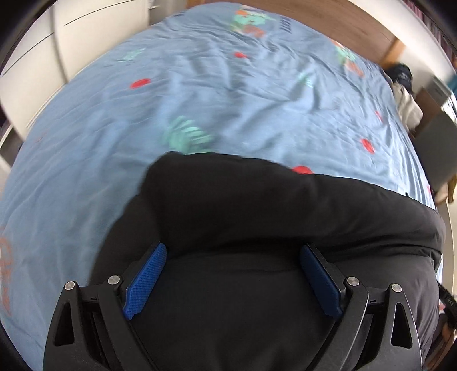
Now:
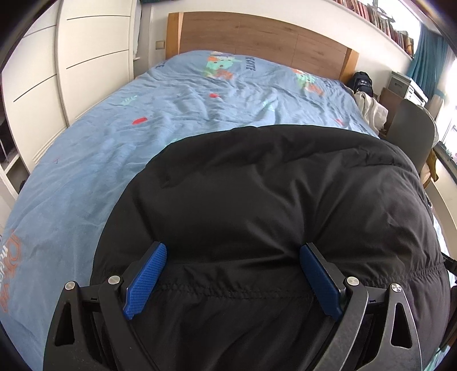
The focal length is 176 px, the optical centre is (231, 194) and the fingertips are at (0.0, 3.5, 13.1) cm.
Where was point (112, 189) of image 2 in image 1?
[95, 194]
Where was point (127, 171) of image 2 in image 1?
[113, 166]
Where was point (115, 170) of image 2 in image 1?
[99, 163]
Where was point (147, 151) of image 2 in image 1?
[141, 136]
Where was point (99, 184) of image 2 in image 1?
[81, 183]
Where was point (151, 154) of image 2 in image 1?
[146, 143]
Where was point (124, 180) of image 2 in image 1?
[111, 181]
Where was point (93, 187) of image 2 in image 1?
[75, 187]
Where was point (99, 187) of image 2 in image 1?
[80, 188]
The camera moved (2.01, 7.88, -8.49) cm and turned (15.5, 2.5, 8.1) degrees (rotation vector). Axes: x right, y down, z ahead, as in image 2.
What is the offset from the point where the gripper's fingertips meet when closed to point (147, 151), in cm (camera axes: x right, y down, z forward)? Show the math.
Same point in image 1: (141, 136)
Lens distortion: large, but it has little effect on this depth
With the camera's turn undone = (141, 136) rotated by (-15.5, -2.5, -8.1) degrees = (131, 198)
Disparity in y = 198 - 151 = 47 px
Pixels from centre = 198 - 194 = 4 px
Depth = (focal length * move down - pixels from centre * move ahead) / disparity = (176 * 7.88 - 4 * (-8.49)) / 47 = (1386.88 - (-33.96)) / 47 = 1420.84 / 47 = 30.2 cm
Right of the camera: about -16.0 cm
Down from the camera: about -8.2 cm
From the fingertips = (right, down, depth) - fingertips = (-16.0, -8.2, 30.2) - (0.0, 3.5, 13.1) = (-16.0, -11.7, 17.1) cm
Between the fingers? no
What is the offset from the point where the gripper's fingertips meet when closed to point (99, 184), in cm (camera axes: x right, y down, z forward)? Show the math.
Same point in image 1: (81, 183)
Lens distortion: too large to triangulate
Estimated depth: about 24.3 cm
Right of the camera: about -23.0 cm
Down from the camera: about -1.8 cm
From the fingertips = (right, down, depth) - fingertips = (-23.0, -1.8, 24.3) - (0.0, 3.5, 13.1) = (-23.0, -5.3, 11.2) cm
Between the fingers? no
